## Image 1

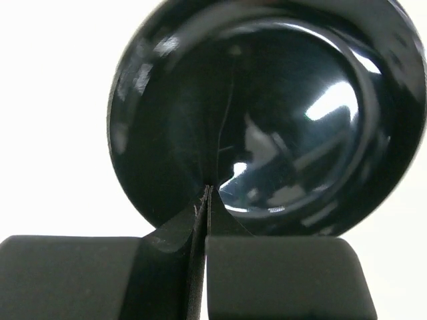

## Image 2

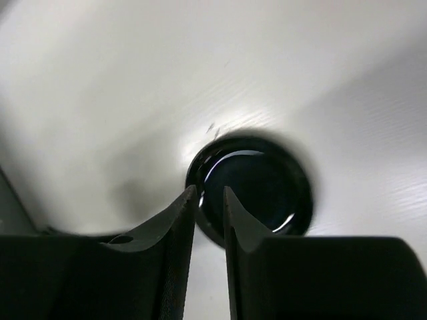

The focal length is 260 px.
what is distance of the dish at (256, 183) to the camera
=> 294 mm
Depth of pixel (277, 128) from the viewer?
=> 282 mm
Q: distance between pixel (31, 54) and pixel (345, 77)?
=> 421 mm
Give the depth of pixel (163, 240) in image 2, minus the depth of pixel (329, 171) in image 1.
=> -76 mm
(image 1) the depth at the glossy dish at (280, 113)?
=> 141 mm
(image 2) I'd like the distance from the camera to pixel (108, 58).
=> 333 mm
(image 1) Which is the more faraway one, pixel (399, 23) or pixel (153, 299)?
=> Pixel (399, 23)
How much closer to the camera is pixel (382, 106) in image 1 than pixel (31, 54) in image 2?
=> 238 mm
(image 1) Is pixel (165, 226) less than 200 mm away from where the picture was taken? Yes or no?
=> Yes
